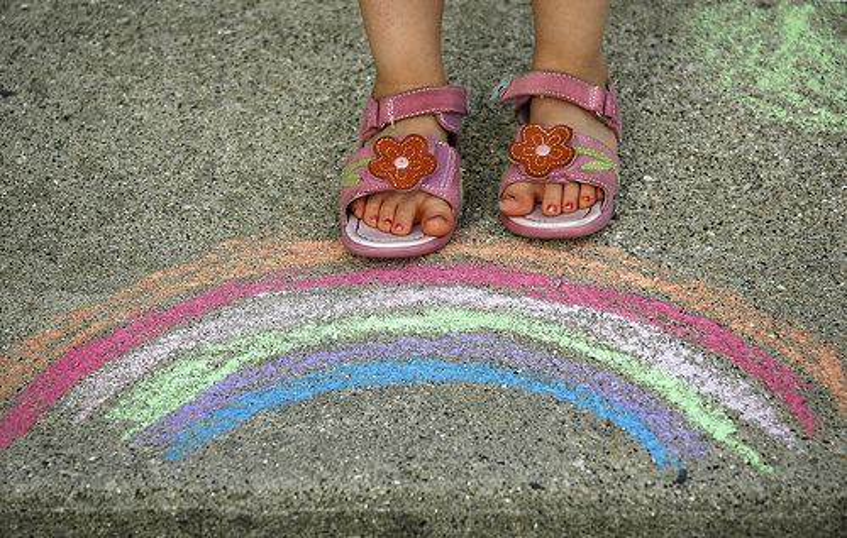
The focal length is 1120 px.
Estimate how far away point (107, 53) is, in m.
0.82
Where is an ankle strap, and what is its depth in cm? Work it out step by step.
Pixel: (564, 93)
Edge pixels: (500, 85), (619, 105)
Apparent size = sqrt((619 - 500)**2 + (105 - 85)**2) = 121 px
Physical size ~ 7.2 cm
Depth = focal length * physical size / apparent size = 1120 * 7.2 / 121 = 66.6 cm
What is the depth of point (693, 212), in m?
0.67
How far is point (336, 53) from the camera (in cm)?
80.7
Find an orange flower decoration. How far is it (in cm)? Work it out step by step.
Pixel: (402, 161)
Edge pixels: (368, 163), (437, 161)
Apparent size = sqrt((437 - 368)**2 + (163 - 161)**2) = 69 px
Physical size ~ 4.0 cm
Depth = focal length * physical size / apparent size = 1120 * 4.0 / 69 = 64.9 cm
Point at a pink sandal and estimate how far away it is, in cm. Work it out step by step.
Pixel: (404, 168)
Edge pixels: (370, 256), (436, 87)
Apparent size = sqrt((436 - 370)**2 + (256 - 87)**2) = 181 px
Physical size ~ 10.6 cm
Depth = focal length * physical size / apparent size = 1120 * 10.6 / 181 = 65.6 cm
